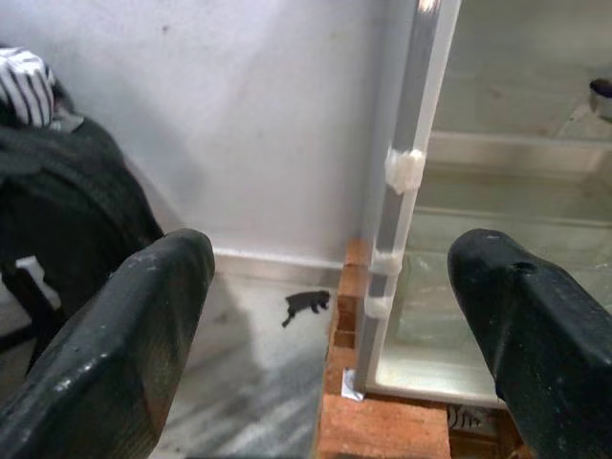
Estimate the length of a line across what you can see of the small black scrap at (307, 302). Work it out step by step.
Actual size ≈ 12.9 cm
Endpoints: (287, 311), (329, 293)
Apparent size = √((329 - 287)² + (311 - 293)²) = 46 px
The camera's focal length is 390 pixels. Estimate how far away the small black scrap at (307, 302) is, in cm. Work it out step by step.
Distance = focal length × actual size / apparent size = 390 × 12.9 / 46 = 109.4 cm
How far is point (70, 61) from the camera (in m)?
0.844
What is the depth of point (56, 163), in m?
0.573
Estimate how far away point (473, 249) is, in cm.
9.0
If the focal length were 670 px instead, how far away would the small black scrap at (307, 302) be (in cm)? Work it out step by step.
Distance = focal length × actual size / apparent size = 670 × 12.9 / 46 = 187.9 cm
